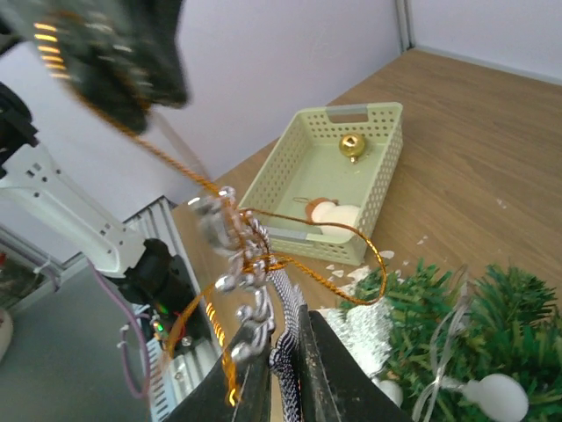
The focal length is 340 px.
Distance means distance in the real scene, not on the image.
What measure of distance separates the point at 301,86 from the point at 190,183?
352 millimetres

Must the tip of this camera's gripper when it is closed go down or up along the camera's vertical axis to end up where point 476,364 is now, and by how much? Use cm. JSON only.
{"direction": "down", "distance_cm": 3.0}

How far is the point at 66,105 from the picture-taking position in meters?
0.625

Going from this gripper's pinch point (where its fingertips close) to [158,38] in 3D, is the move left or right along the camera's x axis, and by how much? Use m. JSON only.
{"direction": "left", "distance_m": 0.019}

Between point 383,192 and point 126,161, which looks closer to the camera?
point 383,192

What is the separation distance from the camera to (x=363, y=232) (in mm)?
488

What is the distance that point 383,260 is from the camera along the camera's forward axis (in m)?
0.493

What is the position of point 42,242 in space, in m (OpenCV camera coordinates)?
(-0.519, 0.065, 0.736)

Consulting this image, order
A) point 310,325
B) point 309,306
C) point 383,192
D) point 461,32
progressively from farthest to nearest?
point 461,32, point 383,192, point 309,306, point 310,325

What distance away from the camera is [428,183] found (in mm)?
552

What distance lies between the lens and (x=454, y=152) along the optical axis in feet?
1.880

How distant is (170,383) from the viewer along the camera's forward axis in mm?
494

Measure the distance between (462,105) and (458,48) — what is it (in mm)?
215

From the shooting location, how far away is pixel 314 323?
0.269 ft

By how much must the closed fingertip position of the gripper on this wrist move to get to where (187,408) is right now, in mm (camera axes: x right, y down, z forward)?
(-15, -3, -44)

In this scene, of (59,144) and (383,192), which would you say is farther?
(59,144)

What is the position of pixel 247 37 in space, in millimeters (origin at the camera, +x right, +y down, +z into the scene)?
(-72, -359, 702)

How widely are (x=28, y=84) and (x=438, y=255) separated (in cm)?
71.7

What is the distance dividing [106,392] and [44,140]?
46.5 cm

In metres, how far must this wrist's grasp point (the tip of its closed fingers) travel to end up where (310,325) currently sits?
0.017

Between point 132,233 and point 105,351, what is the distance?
254mm

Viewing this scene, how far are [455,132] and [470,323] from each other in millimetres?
539

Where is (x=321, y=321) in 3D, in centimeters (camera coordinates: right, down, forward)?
(1.0, 2.6, 8.3)

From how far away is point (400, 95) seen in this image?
73.0 centimetres

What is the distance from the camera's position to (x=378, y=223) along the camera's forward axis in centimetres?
53.7

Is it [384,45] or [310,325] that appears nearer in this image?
[310,325]

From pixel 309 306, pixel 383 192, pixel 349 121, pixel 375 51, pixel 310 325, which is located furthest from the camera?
pixel 375 51
